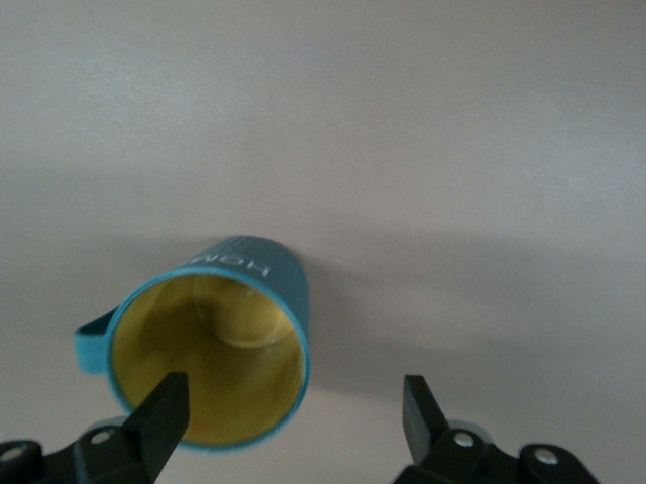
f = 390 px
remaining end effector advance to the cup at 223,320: 9.0 cm
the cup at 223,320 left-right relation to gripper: left
